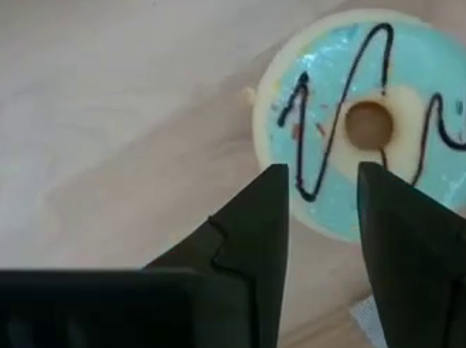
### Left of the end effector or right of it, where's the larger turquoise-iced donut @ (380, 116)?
Right.

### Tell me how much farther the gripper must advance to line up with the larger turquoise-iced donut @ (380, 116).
5.6 centimetres.

